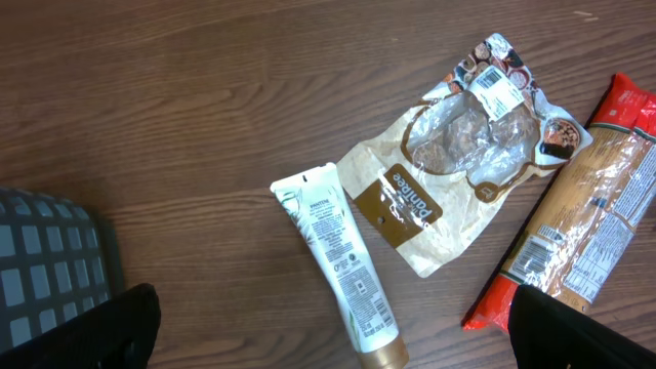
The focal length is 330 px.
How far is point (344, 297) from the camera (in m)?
0.312
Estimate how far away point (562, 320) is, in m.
0.070
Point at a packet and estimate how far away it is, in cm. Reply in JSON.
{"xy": [428, 175], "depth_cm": 33.5}
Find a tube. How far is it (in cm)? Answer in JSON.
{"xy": [309, 193], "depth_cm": 34.6}
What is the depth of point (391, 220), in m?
0.350
